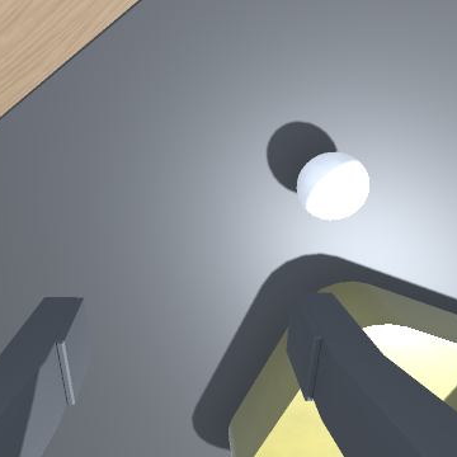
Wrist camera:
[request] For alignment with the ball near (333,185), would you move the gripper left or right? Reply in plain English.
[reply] To center on the ball near (333,185), the arm must translate right.
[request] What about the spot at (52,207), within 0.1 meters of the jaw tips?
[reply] No
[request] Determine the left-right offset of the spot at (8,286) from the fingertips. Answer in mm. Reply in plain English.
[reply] The left-right offset of the spot at (8,286) with respect to the end effector is 181 millimeters to the left.
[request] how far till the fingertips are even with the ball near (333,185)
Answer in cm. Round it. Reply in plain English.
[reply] The fingertips would come level with the ball near (333,185) after a forward move of 19 centimeters.
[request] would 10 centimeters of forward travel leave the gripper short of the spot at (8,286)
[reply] Yes
